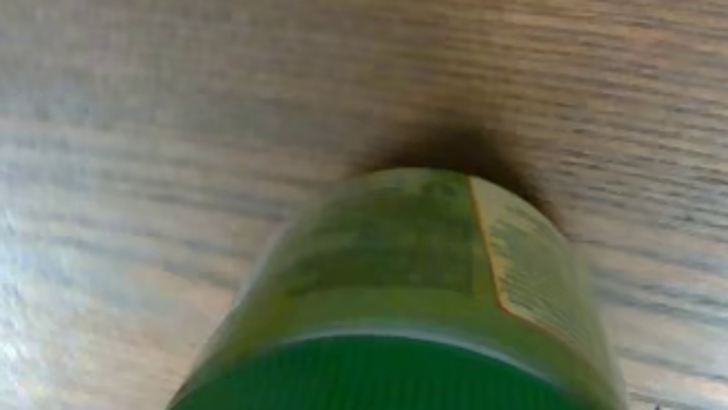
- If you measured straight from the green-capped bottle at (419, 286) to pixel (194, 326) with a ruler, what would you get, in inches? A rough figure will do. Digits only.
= 3
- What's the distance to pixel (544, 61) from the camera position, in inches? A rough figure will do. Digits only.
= 5
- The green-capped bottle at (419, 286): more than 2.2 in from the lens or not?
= yep
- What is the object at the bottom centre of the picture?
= It is a rounded container with a green ridged lid and a green label.
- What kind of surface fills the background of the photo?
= It is a brownish surface with a wood-grain pattern.
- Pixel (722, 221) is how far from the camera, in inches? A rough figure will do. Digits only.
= 5
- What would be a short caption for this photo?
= Green-lidded container on wood
